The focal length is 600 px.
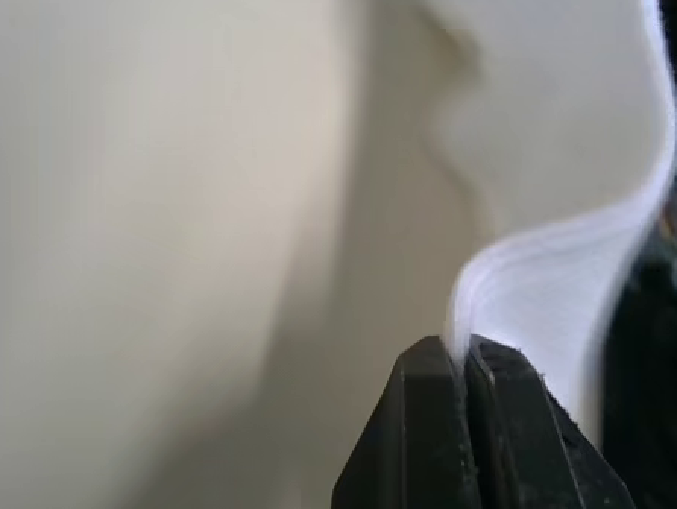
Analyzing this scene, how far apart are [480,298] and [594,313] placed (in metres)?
0.025

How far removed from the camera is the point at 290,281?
0.434 ft

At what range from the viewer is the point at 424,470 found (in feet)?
0.198

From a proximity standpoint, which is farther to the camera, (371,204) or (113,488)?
(371,204)

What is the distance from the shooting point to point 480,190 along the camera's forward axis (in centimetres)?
15.3

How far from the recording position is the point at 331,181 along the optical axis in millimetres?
150

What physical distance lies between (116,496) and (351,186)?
0.288ft

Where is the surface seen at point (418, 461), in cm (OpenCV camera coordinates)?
(0.8, 2.2, 6.1)

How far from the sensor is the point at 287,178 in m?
0.143

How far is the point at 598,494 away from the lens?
5.9cm

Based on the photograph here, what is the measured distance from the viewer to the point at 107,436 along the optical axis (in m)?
0.102

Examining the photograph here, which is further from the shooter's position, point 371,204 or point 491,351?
point 371,204

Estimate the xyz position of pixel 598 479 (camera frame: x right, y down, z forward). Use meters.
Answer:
(0.028, 0.024, 0.061)

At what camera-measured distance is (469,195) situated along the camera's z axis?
0.547 feet

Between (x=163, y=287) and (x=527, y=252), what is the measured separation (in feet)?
0.222

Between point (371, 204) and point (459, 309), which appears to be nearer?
point (459, 309)

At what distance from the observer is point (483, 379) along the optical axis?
73 mm

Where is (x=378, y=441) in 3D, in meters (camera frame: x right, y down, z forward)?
(0.005, 0.021, 0.066)

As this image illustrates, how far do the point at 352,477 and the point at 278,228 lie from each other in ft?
0.263
